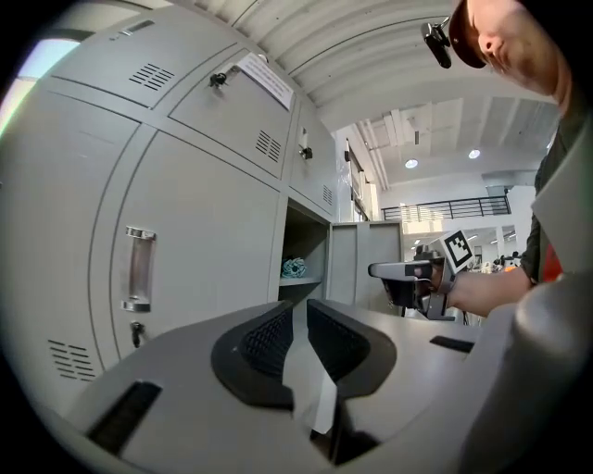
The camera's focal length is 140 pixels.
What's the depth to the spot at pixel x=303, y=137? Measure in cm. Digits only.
42
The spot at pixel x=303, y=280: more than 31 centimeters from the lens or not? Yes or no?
Yes
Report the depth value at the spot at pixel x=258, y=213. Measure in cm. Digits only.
28
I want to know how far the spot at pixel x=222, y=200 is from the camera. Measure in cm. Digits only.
22
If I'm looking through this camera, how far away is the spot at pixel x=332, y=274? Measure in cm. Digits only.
51
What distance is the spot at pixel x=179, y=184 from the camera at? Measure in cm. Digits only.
16
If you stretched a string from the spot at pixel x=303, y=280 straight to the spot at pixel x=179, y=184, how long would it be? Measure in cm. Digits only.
43
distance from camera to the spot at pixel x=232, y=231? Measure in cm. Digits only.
23
